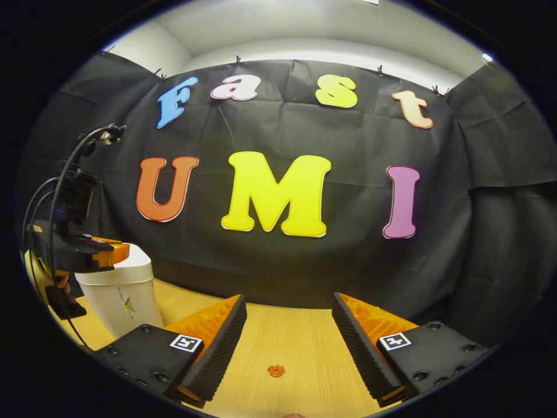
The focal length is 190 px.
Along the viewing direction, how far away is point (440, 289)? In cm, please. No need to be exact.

54 centimetres

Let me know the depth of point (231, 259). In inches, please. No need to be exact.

25 inches

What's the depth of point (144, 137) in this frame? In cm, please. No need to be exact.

73 centimetres

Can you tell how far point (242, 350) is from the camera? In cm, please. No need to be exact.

35 centimetres

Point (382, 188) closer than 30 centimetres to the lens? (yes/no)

no

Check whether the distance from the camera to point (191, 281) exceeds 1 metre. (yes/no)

no

